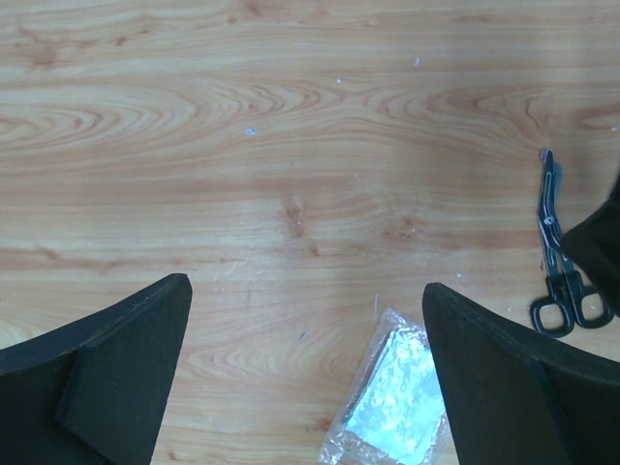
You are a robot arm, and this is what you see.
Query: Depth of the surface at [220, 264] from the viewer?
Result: 13.5 inches
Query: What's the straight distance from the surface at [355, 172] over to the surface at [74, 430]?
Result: 11.3 inches
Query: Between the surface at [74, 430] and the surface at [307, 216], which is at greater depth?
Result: the surface at [307, 216]
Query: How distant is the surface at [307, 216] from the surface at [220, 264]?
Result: 3.2 inches
